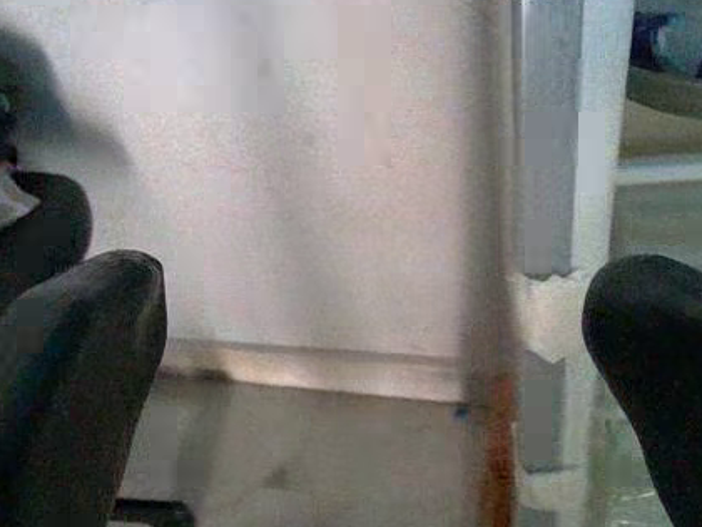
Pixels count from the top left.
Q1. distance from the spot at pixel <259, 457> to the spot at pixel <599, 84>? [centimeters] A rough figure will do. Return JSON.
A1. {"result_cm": 84}

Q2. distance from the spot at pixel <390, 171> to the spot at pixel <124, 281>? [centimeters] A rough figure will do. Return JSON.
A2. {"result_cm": 66}

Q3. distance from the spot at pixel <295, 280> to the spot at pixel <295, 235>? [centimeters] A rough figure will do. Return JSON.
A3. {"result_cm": 8}

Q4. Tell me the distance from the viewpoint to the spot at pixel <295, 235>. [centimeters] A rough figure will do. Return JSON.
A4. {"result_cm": 83}

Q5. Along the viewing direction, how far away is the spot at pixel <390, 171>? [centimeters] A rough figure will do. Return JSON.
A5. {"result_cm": 74}

